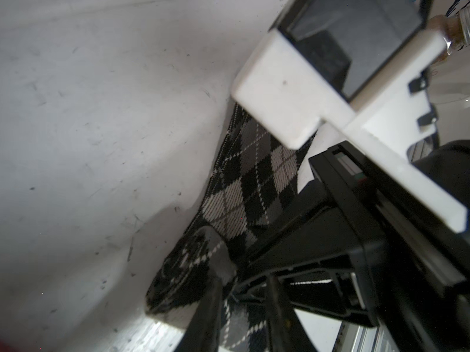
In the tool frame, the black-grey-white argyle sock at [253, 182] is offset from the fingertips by 0.9 centimetres to the right, 1.2 centimetres up and 7.1 centimetres forward.
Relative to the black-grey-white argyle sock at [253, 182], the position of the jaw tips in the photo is lower.
